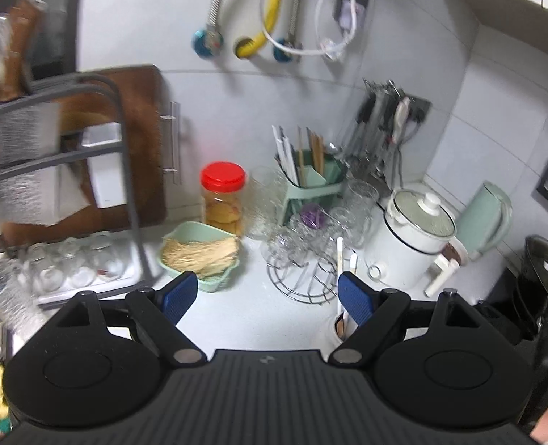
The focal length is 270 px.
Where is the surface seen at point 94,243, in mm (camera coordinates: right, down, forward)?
(-333, 42, 429)

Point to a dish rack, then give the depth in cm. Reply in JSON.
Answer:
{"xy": [70, 261], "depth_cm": 40.7}

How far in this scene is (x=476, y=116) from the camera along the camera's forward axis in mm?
827

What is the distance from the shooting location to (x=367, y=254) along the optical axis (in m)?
0.650

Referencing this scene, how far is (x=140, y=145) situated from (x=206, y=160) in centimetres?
17.2

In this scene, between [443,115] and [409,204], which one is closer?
[409,204]

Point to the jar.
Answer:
[336, 324]

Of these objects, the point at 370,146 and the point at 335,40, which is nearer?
the point at 335,40

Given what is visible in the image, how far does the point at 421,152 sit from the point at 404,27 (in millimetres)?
560

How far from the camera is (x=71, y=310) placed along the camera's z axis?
2.95 inches

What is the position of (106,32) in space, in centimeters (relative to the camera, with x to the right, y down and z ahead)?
(-27.4, -31.2, 30.2)

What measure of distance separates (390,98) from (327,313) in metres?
0.513

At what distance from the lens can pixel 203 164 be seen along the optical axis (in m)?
0.578

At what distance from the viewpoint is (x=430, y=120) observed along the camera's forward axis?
0.873 meters

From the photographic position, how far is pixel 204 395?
0.047m

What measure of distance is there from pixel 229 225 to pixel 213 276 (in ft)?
0.401

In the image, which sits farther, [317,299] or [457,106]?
[457,106]

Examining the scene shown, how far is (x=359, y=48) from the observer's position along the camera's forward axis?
549mm

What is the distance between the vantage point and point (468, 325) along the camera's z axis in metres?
0.073
